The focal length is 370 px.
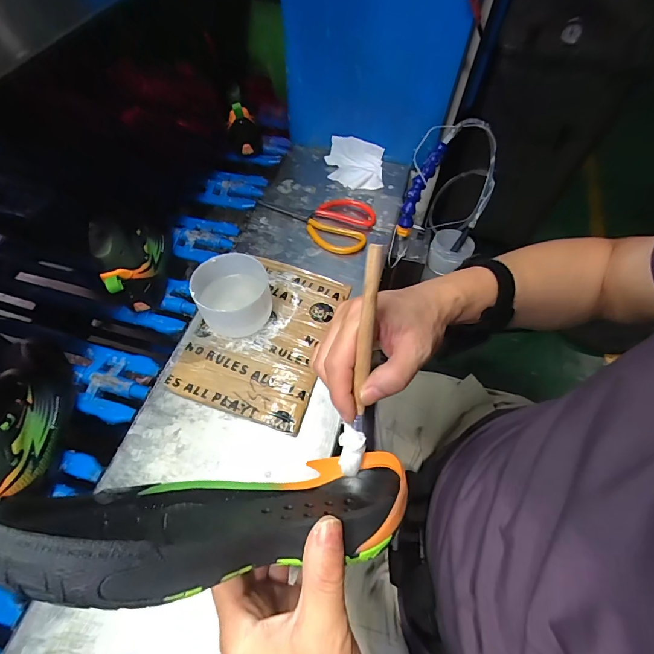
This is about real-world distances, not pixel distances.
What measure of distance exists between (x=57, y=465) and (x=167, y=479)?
0.525ft

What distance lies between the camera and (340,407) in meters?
0.270

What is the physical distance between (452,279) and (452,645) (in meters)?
0.297

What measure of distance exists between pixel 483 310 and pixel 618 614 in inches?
8.62

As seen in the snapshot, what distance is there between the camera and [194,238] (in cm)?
64.1

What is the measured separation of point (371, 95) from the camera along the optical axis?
0.687 metres

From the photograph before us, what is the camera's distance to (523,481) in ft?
0.931

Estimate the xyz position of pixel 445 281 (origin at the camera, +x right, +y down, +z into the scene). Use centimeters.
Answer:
(10.3, -4.0, 32.2)

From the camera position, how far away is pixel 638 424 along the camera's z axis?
0.704 feet

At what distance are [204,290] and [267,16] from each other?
513mm

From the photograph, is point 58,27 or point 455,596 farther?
point 58,27

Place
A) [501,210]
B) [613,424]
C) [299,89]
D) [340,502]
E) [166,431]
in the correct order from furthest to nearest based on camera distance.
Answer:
[501,210]
[299,89]
[166,431]
[340,502]
[613,424]

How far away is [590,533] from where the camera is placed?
0.218 metres

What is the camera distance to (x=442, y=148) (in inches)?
23.29

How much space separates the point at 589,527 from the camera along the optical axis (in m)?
0.219

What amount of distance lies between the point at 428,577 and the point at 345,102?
76.8 centimetres

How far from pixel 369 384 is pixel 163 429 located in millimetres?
291

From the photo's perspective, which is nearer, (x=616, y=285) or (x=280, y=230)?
(x=616, y=285)

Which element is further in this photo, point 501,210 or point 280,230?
point 501,210

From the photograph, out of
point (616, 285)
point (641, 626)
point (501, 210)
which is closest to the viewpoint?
point (641, 626)

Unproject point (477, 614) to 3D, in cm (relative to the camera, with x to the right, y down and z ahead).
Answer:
(11.0, 21.1, 27.1)

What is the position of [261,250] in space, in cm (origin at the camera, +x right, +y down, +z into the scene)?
(-10.6, -12.3, 58.6)

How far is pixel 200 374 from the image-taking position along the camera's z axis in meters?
0.461
